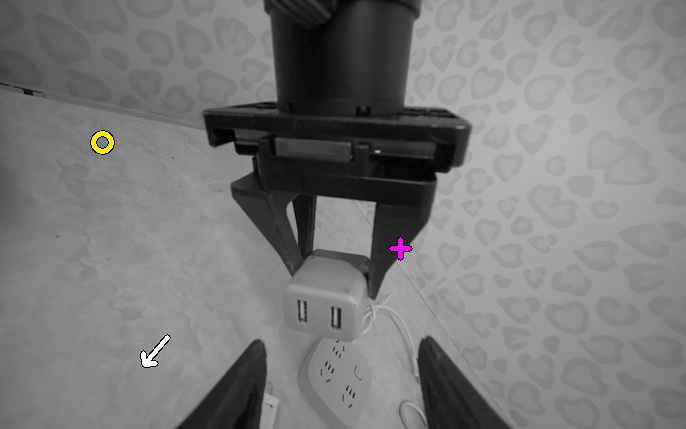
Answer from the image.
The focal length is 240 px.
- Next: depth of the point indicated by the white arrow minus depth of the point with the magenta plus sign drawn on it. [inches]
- 5.1 in
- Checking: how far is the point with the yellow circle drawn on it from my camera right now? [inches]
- 14.2 in
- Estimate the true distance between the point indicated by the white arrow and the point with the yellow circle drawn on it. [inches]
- 12.3 in
